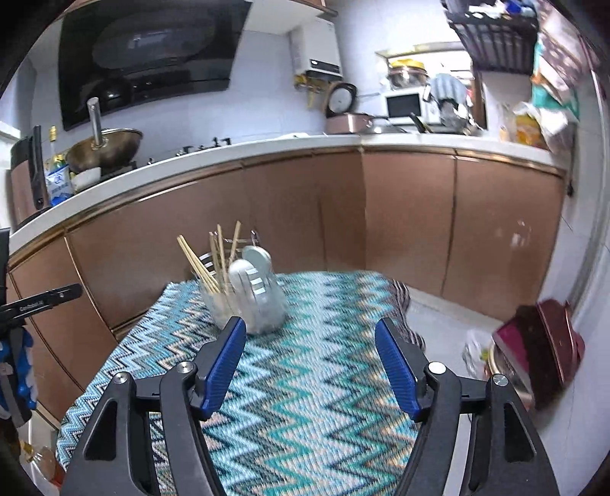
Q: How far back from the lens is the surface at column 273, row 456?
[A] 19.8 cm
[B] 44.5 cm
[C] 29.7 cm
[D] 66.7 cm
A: [A] 19.8 cm
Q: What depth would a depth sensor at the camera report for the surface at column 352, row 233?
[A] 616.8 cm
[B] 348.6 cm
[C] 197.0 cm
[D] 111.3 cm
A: [D] 111.3 cm
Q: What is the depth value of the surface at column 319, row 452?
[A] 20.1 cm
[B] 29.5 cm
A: [A] 20.1 cm
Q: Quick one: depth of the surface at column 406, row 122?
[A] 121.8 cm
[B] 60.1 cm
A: [A] 121.8 cm
